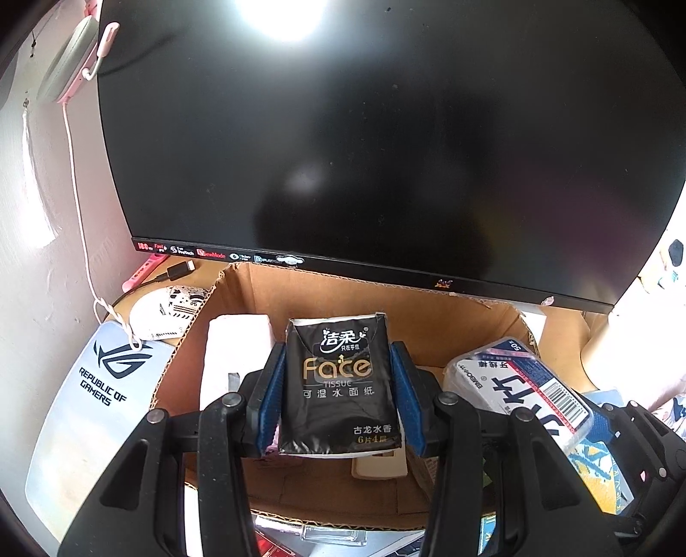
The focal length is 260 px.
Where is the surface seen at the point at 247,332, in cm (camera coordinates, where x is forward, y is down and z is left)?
(13.3, 2.7, 4.9)

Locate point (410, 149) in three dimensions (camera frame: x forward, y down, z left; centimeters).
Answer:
(14.3, -8.0, -4.3)

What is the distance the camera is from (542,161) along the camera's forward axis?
129 mm

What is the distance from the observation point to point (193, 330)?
0.467ft

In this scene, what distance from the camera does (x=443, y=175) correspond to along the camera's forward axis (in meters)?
0.152

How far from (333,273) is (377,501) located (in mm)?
191

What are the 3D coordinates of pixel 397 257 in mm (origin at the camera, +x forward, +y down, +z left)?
(202, -18, -45)

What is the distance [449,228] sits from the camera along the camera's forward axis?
0.179 metres

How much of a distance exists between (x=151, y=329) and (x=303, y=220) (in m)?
0.202

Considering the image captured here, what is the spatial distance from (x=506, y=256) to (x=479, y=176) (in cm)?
8.0

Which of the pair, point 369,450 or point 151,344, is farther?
point 151,344

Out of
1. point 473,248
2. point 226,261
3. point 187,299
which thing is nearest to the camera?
point 473,248

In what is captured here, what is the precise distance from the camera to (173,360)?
0.401 feet

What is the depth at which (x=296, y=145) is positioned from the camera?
0.482 feet

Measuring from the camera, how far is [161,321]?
0.744 ft

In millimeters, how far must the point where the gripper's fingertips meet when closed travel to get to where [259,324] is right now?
45

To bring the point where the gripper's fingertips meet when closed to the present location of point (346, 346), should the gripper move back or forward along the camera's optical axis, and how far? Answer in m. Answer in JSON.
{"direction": "back", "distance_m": 0.019}

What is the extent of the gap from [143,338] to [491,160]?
1.167ft

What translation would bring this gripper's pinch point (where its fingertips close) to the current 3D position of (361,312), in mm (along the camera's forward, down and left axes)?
(76, -10, -17)

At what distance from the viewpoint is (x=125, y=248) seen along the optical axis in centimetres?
29.4

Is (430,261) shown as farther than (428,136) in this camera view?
Yes

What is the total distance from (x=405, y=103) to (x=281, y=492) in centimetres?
27.4

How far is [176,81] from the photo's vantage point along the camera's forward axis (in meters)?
0.110

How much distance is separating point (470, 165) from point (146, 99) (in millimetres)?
229

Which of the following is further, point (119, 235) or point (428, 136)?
point (119, 235)

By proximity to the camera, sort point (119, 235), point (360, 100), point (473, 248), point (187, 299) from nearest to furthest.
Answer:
point (360, 100)
point (473, 248)
point (187, 299)
point (119, 235)

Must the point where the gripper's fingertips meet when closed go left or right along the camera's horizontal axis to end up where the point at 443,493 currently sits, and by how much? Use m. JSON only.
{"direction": "right", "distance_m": 0.025}
